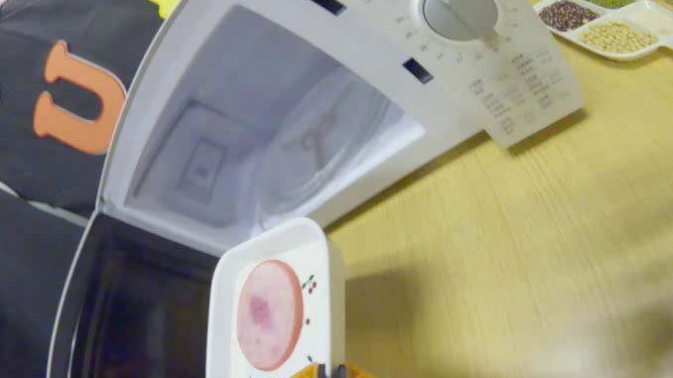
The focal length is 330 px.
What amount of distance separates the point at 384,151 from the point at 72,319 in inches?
14.01

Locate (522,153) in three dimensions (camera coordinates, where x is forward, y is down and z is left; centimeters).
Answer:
(21.0, -3.6, -13.9)

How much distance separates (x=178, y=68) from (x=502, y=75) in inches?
7.86

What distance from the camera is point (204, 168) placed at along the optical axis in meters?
0.429

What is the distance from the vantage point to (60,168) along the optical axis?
573mm

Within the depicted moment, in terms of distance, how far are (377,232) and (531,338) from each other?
18.0 cm

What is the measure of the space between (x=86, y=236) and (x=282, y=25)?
0.305 metres

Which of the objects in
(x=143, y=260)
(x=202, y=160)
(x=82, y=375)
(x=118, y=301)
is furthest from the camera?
(x=202, y=160)

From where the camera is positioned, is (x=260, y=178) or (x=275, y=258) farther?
(x=260, y=178)

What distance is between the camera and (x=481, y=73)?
0.513 feet

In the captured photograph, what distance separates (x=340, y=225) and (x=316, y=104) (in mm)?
196

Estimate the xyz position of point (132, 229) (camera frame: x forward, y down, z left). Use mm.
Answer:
(310, 44, 233)

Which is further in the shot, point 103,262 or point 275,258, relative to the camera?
point 103,262

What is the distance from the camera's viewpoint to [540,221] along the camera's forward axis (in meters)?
0.175

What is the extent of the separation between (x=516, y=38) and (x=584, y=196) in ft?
0.373

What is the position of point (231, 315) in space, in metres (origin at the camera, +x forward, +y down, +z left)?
(0.220, 0.110, 0.082)

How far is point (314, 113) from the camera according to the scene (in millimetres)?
425

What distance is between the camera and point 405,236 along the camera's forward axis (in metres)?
0.265

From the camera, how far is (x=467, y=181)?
241 millimetres

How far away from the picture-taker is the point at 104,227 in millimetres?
285

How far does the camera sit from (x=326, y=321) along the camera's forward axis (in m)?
0.139

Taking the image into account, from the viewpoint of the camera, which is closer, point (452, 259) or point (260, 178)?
point (452, 259)

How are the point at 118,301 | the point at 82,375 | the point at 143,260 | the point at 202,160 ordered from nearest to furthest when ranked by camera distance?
1. the point at 82,375
2. the point at 118,301
3. the point at 143,260
4. the point at 202,160
